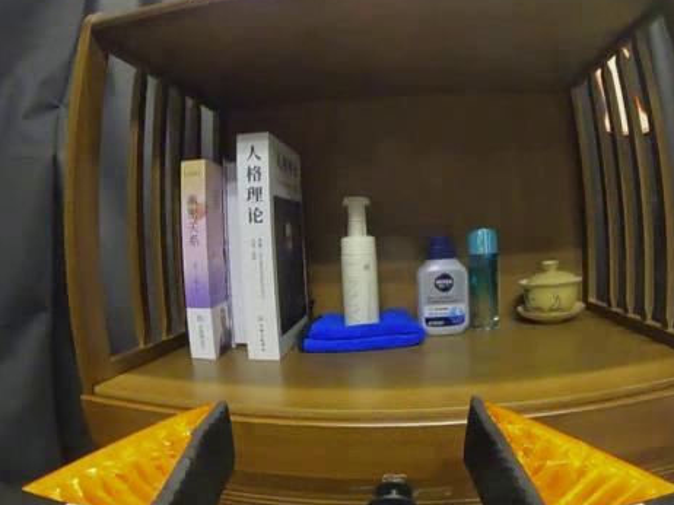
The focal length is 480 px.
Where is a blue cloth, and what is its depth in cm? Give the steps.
Position in the image: (331, 337)
Opposite edges: (305, 336), (420, 325)
Span in pixels = √((420 − 305)² + (336 − 325)²) = 116 px
Actual span ≈ 12.6 cm
Distance = focal length × actual span ÷ span in pixels = 480 × 12.6 ÷ 116 = 52.1 cm
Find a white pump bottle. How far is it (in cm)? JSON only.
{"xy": [358, 247], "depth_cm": 57.2}
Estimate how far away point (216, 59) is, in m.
0.49
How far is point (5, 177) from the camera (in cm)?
75.5
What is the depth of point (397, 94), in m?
0.67
